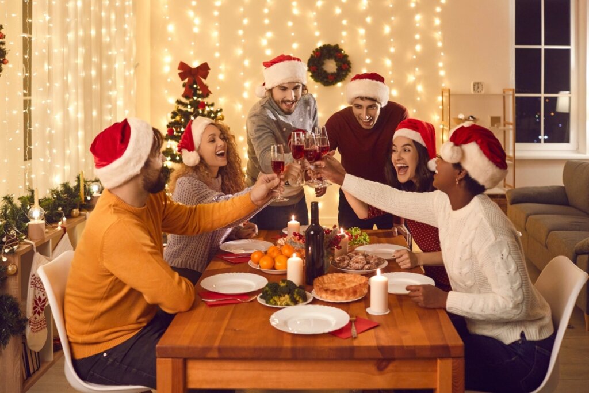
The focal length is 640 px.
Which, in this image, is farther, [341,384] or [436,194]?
[436,194]

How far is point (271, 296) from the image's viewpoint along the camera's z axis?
2008 mm

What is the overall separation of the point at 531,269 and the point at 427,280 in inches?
128

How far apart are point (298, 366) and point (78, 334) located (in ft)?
2.57

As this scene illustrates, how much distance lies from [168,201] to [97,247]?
2.04 feet

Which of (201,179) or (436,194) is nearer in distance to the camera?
(436,194)

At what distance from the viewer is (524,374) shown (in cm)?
197

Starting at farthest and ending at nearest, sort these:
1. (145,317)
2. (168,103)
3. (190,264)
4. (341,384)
1. (168,103)
2. (190,264)
3. (145,317)
4. (341,384)

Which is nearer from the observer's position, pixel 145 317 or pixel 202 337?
pixel 202 337

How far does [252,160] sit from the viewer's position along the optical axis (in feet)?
12.4

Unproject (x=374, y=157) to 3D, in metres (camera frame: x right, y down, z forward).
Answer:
(0.46, -0.22, 3.65)

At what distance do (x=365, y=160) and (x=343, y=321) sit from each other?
1.95 m

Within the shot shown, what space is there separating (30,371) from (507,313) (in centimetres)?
230

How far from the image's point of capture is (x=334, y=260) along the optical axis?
249 centimetres

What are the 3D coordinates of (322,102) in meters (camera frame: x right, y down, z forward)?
(0.29, -0.95, 6.42)

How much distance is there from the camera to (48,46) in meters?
3.76

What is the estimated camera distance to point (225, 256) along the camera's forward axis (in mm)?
2682

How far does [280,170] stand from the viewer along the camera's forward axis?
2570 millimetres

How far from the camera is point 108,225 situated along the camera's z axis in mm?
1974

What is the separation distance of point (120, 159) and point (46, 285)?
0.48m

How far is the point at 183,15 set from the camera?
6.32 meters

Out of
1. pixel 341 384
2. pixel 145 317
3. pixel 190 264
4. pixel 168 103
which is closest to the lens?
pixel 341 384

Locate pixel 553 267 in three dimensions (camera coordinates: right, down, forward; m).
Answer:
(0.92, 0.25, 2.27)
